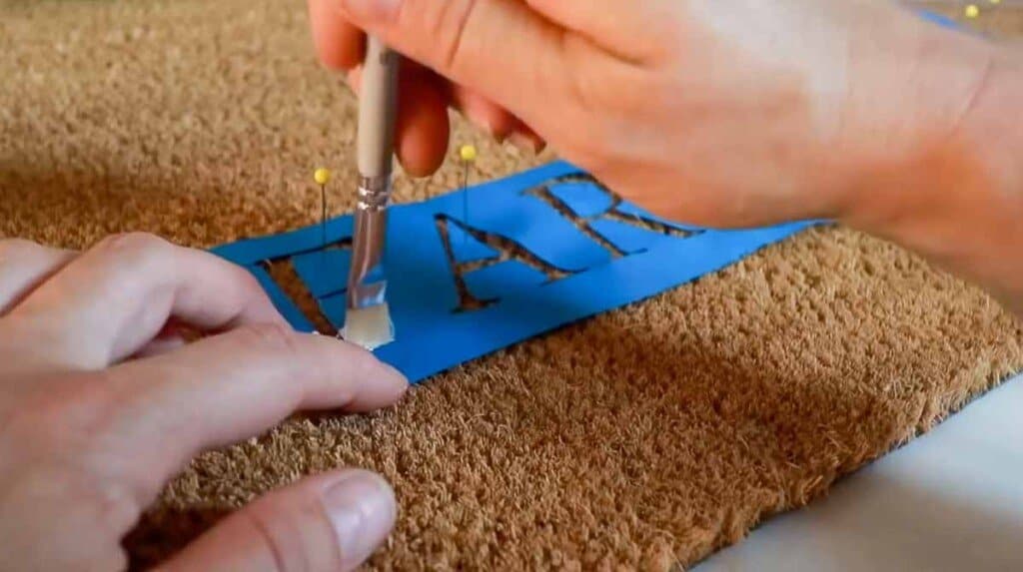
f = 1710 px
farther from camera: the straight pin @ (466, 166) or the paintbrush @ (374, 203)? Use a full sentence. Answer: In this photo, of the straight pin @ (466, 166) and the paintbrush @ (374, 203), the more distant one is the straight pin.
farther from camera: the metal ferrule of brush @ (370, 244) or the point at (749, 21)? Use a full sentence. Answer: In this photo, of the metal ferrule of brush @ (370, 244) and the point at (749, 21), the more distant one is the metal ferrule of brush @ (370, 244).
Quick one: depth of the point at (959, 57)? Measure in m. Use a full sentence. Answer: Relative to the camera, the point at (959, 57) sits at a depth of 0.402 meters.
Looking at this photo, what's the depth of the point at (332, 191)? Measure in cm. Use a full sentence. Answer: The z-distance from the camera to the point at (332, 191) is 53.9 centimeters.
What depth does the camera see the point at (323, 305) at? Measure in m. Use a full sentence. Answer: The point at (323, 305) is at a depth of 0.483 meters.
